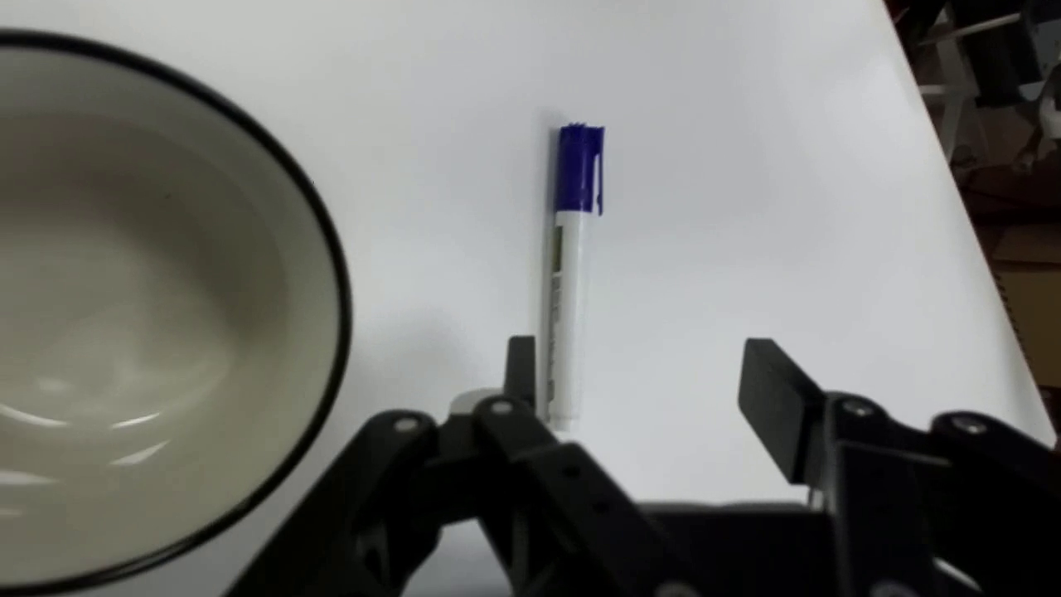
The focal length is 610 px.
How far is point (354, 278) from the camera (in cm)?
21.9
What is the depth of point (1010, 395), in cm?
55.3
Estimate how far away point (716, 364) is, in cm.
32.9
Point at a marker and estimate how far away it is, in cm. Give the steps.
Location: (580, 156)
Edges: (564, 431), (583, 124)
Size in the image = √((583 - 564)² + (431 - 124)²) = 308 px
True size ≈ 13.4 cm
Distance = focal length × true size / size in the image = 610 × 13.4 / 308 = 26.5 cm
